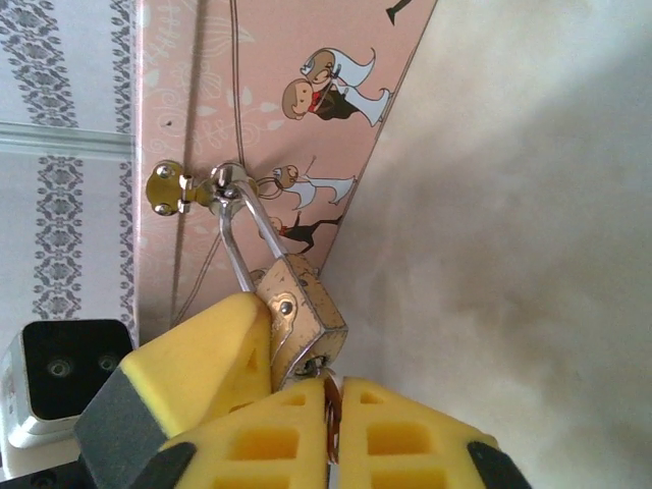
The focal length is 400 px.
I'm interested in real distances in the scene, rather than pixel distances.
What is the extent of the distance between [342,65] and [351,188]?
0.05 metres

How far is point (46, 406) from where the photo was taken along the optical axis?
14.1 cm

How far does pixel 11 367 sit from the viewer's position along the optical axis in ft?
0.49

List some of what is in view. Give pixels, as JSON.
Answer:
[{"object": "key", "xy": [328, 391]}]

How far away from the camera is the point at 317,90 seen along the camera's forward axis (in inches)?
5.18

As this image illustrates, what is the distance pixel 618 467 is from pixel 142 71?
14.7 centimetres

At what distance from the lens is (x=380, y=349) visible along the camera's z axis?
0.514 ft

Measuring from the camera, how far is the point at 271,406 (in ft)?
0.25

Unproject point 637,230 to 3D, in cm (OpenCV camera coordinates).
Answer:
(6.0, -0.3, 7.7)

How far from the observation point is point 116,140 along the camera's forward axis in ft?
2.52

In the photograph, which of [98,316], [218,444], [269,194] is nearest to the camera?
[218,444]

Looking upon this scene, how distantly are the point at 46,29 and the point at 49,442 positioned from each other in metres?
0.58

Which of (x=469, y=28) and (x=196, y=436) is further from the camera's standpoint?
(x=469, y=28)

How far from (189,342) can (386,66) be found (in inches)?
4.20

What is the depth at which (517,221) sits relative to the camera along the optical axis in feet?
0.33

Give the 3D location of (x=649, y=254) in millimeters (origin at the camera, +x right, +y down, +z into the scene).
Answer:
(61, 1, 75)

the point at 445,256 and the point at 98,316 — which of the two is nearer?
the point at 445,256

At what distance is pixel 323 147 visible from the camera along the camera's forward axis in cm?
14.9
